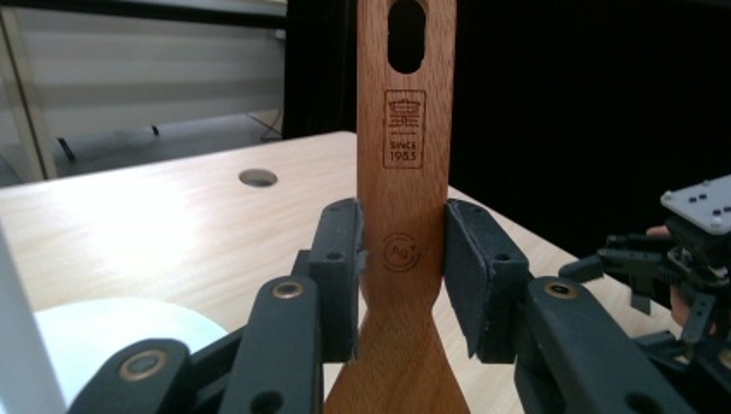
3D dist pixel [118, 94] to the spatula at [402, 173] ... 146.3 cm
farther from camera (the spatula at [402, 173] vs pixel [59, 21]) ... Pixel [59, 21]
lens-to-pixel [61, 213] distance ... 35.8 cm
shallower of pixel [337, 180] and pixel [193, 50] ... Pixel [337, 180]
